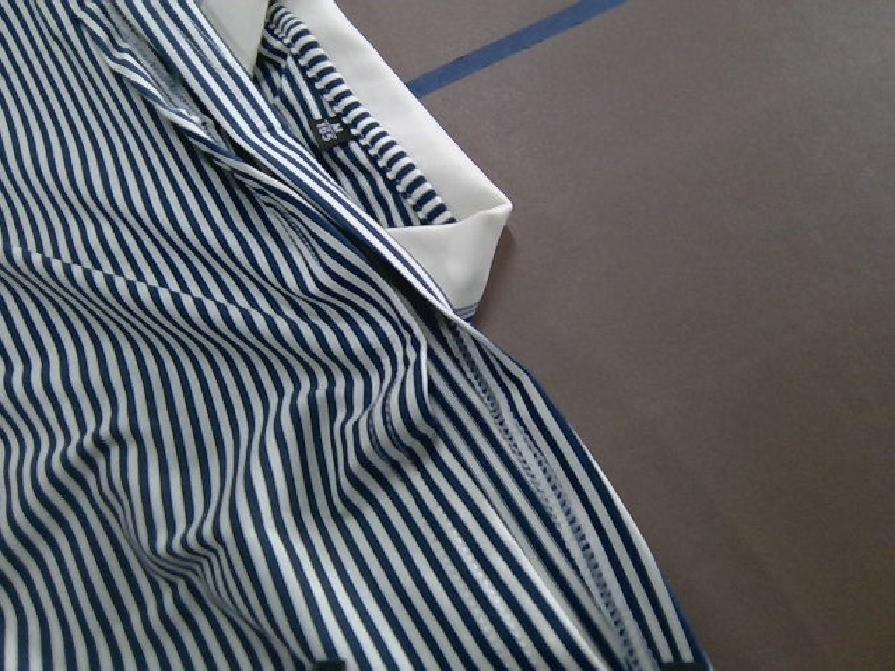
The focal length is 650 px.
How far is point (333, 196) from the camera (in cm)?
22.6
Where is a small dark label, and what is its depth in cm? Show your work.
Pixel: (330, 133)
Opposite edges: (314, 137), (346, 126)
Apparent size = √((346 - 314)² + (137 - 126)²) = 34 px
Actual size ≈ 1.3 cm
Distance from the camera = focal length · actual size / apparent size = 650 · 1.3 / 34 = 24.9 cm
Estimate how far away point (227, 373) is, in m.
0.226
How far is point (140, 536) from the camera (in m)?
0.203
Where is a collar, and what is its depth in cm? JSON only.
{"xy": [238, 21], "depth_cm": 27.2}
